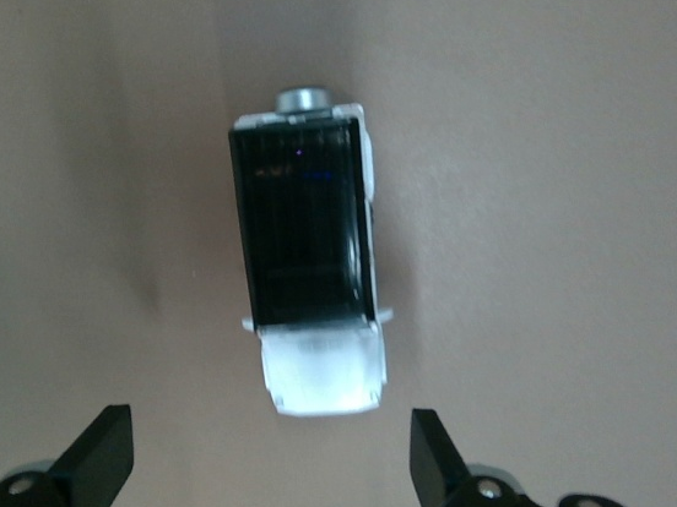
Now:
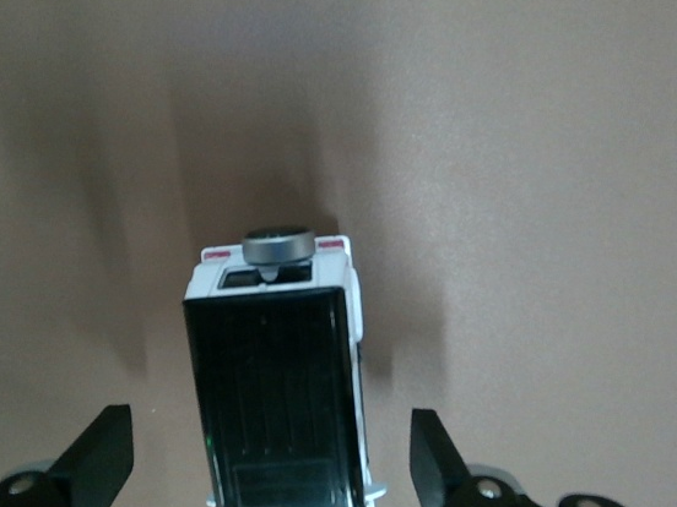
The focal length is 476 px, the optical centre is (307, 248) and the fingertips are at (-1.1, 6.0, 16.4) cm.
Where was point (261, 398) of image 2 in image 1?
[291, 213]
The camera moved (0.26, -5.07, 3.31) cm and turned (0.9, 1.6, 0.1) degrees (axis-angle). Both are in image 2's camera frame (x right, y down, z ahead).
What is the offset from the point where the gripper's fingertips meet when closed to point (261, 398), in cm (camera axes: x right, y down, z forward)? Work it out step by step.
Same point in image 1: (291, 213)
Lens distortion: small
Corrected for the turn = (291, 213) rotated by (-0.9, -1.6, -0.1) degrees = (278, 221)
Disparity in y = 221 - 398 = -177 px
Pixels from centre = 221 - 248 = -27 px
Depth = (focal length · move down - pixels from centre · move ahead) / disparity = (476 · (-5.07) - (-27) · 3.31) / (-177) = (-2413.32 - (-89.37)) / (-177) = -2323.95 / (-177) = 13.1 cm
Right of the camera = (x - centre x) · depth / focal length = (261 - 307) · 13.1 / 476 = -1.3 cm
Down from the camera = (y - centre y) · depth / focal length = (398 - 248) · 13.1 / 476 = 4.1 cm
From the fingertips = (right, down, depth) - fingertips = (-1.3, 4.1, 13.1) - (-1.1, 6.0, 16.4) = (-0.2, -1.9, -3.3) cm
Is that point where the fingertips would close? no
